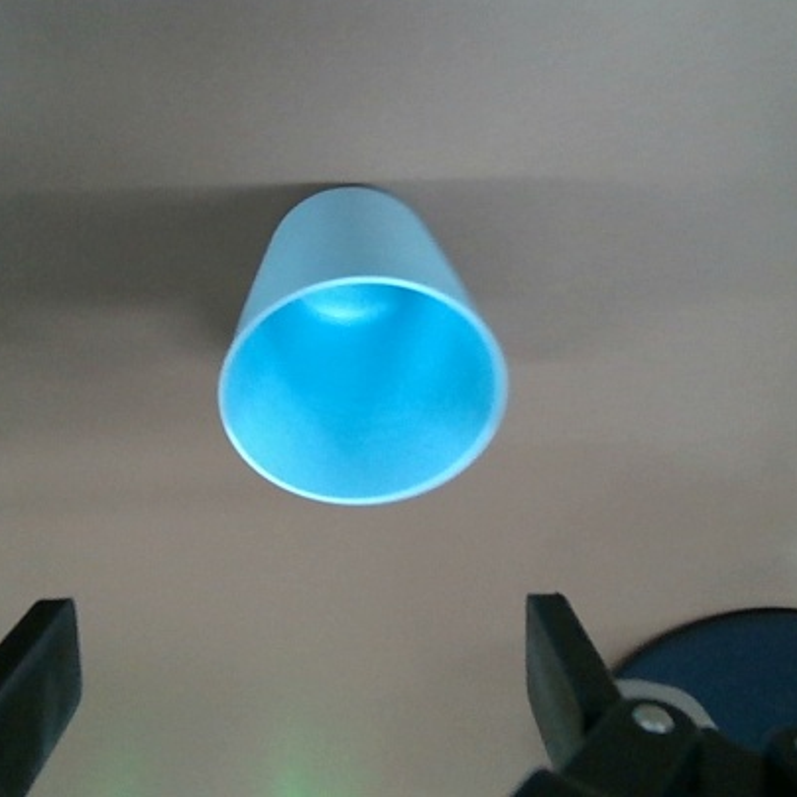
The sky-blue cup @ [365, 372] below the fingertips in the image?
No.
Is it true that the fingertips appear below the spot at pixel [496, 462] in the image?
Yes.
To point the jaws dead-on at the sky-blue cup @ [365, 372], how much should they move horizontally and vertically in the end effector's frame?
Move the gripper 1.5 centimeters right and 3.3 centimeters up.
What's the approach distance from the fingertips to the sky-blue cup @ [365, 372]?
10.0 centimeters more.
